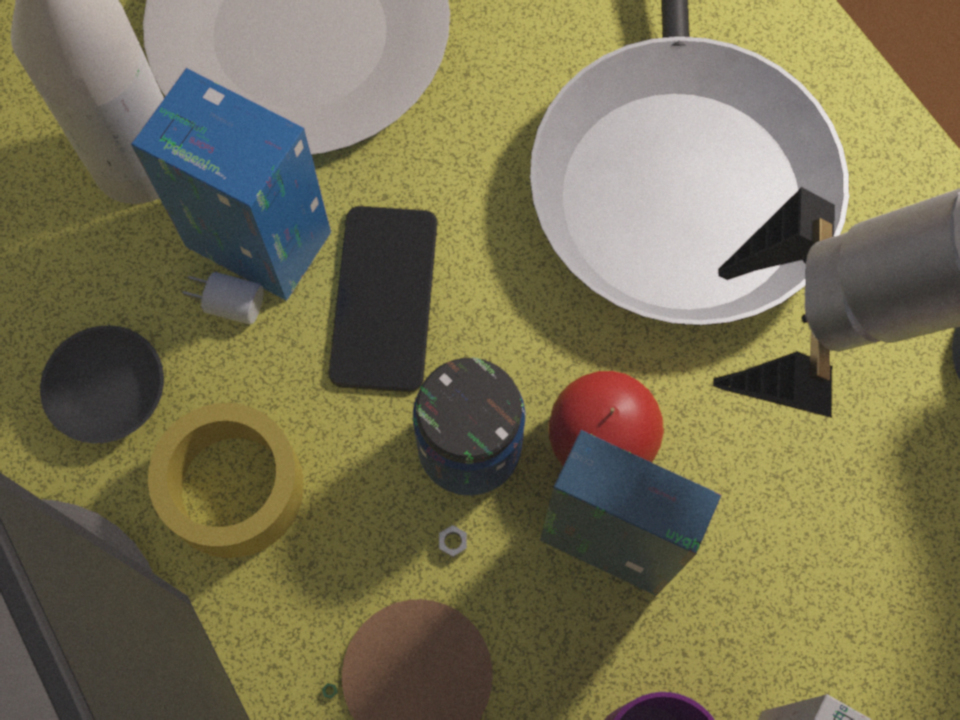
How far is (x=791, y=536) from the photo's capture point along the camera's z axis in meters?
0.927

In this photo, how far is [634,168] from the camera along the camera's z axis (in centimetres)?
101.5

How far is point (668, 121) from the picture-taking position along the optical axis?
102.9cm

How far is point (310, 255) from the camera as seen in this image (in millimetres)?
981

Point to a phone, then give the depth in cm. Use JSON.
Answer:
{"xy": [383, 299], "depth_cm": 97.5}

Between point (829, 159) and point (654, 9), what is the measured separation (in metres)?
0.202

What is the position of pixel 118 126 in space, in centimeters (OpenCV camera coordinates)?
(-25.3, -16.4, 89.9)

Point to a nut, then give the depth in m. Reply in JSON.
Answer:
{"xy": [456, 532], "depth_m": 0.917}

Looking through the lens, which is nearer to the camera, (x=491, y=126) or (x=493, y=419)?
(x=493, y=419)

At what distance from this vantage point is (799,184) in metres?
1.009

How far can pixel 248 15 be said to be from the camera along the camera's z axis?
1.058 meters

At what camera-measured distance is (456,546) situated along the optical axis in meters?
0.924

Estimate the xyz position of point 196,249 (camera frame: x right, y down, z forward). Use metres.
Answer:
(-0.218, -0.085, 0.986)

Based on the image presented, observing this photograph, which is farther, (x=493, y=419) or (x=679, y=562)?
(x=493, y=419)

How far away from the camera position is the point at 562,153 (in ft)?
3.305

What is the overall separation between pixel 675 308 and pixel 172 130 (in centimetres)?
39.3

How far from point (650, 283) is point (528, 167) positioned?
13.7 cm

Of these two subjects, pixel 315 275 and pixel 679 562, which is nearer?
pixel 679 562

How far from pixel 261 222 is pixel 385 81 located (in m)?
0.234
